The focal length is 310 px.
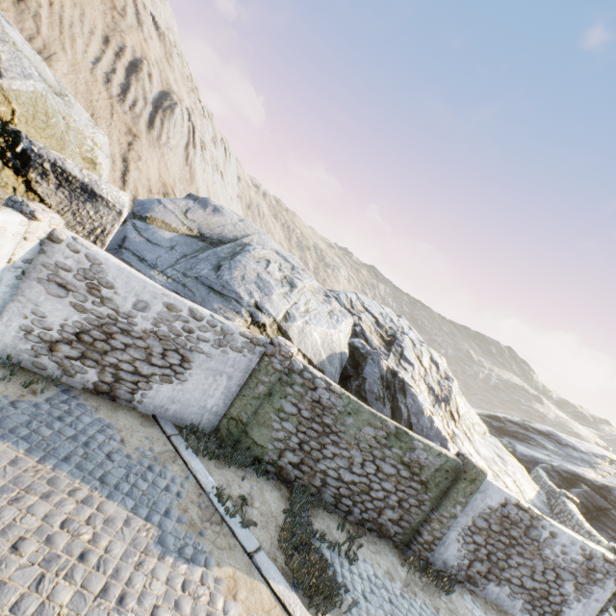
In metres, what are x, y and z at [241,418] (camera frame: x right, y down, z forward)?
(-1.75, 2.88, 8.05)

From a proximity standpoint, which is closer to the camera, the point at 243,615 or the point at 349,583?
the point at 243,615

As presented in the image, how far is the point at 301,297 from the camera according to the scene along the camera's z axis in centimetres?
1145

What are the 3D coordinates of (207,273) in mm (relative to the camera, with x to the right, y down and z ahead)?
(-3102, -1054, 9500)

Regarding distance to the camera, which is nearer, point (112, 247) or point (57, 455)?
point (57, 455)

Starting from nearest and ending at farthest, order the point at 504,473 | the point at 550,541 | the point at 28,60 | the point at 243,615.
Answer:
the point at 243,615 → the point at 28,60 → the point at 550,541 → the point at 504,473

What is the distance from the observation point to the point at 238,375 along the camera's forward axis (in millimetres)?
8016

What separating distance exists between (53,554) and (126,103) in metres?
32.8

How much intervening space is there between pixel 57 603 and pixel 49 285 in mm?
5439

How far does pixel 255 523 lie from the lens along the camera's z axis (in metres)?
6.44

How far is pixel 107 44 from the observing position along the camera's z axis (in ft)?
90.0

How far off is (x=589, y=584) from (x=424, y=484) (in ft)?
19.9

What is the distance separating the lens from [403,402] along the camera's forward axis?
1112 centimetres

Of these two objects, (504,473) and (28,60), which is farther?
(504,473)

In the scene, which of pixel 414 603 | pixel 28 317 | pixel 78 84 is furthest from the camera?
pixel 78 84

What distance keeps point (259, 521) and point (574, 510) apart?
14509 millimetres

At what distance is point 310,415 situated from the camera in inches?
323

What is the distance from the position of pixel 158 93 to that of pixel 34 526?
3799 centimetres

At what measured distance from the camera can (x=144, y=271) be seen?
331 inches

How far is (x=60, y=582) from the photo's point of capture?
3895 millimetres

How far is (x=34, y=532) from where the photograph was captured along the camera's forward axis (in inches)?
165

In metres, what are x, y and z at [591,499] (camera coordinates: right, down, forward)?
(15.59, 10.51, 16.94)

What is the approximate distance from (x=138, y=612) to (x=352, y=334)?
41.7 feet
